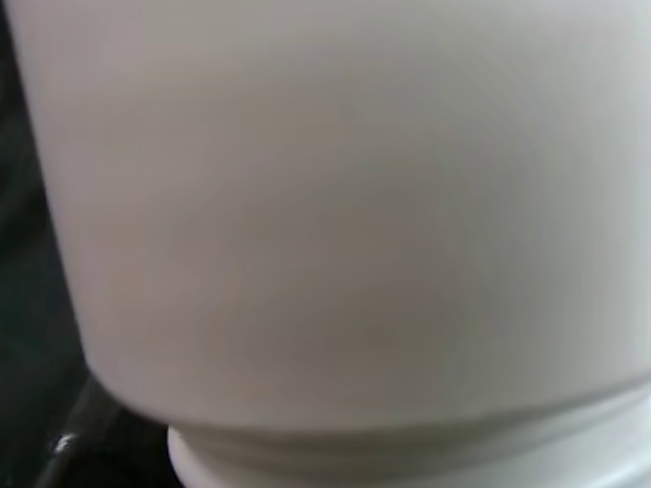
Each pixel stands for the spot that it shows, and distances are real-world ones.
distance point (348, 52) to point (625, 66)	0.027 m
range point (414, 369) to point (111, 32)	0.051 m
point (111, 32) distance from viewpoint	0.072 m
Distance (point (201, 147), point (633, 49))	0.044 m
